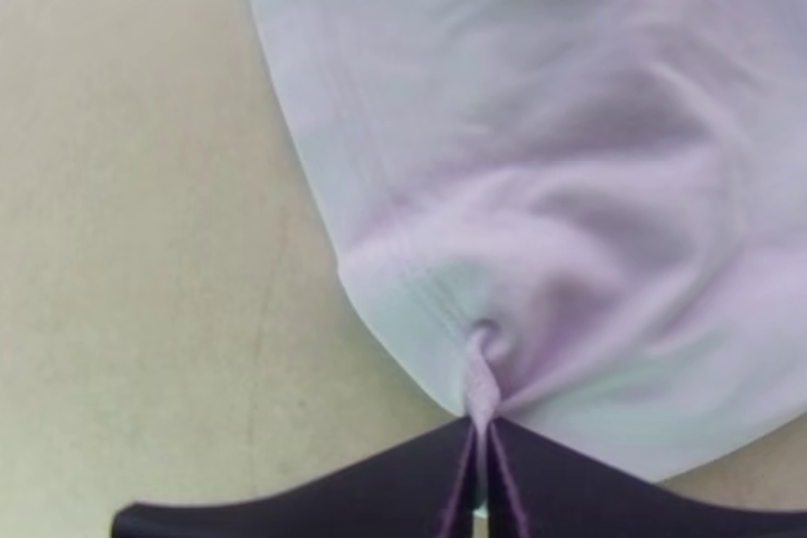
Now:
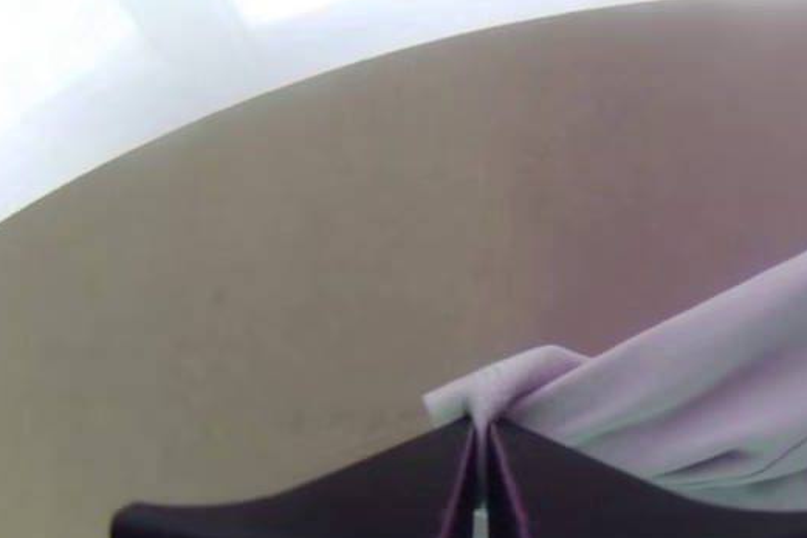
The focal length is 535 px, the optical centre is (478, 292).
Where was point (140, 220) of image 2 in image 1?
out of view
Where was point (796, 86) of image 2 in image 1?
out of view
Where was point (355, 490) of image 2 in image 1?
on the gripper
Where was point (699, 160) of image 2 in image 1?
out of view
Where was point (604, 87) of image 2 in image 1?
out of view
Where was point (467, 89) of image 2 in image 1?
out of view
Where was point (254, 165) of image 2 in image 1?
out of view
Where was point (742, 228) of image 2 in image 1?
out of view
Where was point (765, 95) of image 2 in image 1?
out of view
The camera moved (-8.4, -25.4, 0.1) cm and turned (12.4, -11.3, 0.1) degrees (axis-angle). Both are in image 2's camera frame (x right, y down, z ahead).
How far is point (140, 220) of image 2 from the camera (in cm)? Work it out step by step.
Match in image 1: out of view, so can't triangulate
Depth ~ 19.3 cm
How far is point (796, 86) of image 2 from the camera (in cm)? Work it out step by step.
Match in image 1: out of view, so can't triangulate
Depth ~ 20.9 cm
